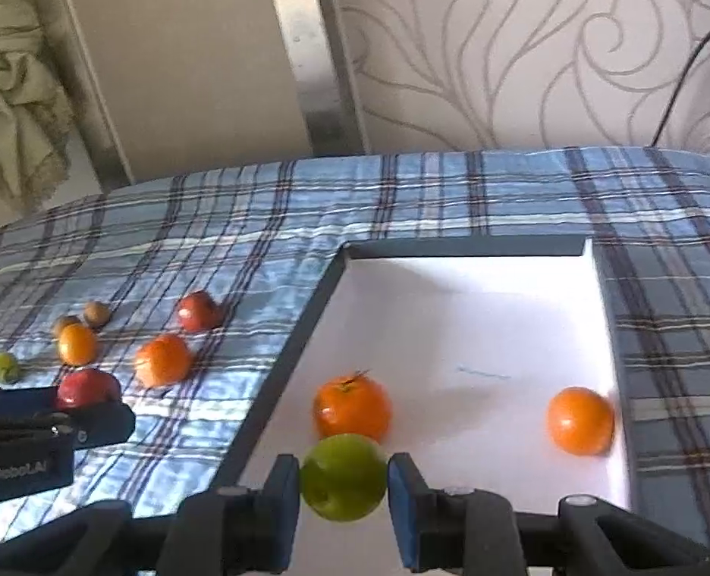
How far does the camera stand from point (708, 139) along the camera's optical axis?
609 millimetres

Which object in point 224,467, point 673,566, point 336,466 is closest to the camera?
point 673,566

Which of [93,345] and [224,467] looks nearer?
[224,467]

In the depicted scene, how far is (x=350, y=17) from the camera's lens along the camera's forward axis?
636 mm

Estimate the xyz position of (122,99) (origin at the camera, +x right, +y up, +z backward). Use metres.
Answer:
(-0.315, 0.263, -0.698)

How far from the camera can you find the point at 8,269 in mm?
611

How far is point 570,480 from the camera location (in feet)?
0.775

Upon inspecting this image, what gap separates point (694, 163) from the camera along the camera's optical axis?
48.1 centimetres

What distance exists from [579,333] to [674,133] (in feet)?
1.530

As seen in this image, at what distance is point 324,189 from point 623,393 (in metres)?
0.388

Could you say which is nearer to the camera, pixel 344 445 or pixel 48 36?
pixel 344 445

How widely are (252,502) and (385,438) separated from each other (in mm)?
196

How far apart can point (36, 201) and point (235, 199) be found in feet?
1.147

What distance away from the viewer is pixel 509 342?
0.328 m

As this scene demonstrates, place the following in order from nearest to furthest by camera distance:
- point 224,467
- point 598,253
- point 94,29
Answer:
1. point 224,467
2. point 598,253
3. point 94,29

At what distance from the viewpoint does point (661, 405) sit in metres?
0.264

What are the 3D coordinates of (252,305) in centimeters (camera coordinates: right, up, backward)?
(-7.8, -1.3, -42.7)

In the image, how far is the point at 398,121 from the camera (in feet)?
2.311

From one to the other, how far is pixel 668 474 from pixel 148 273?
46.0cm

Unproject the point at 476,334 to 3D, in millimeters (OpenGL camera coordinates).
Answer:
(75, -28, -340)

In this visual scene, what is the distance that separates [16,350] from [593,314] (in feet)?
1.549

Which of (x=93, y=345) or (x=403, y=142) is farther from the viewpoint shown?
(x=403, y=142)

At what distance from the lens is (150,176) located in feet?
2.498
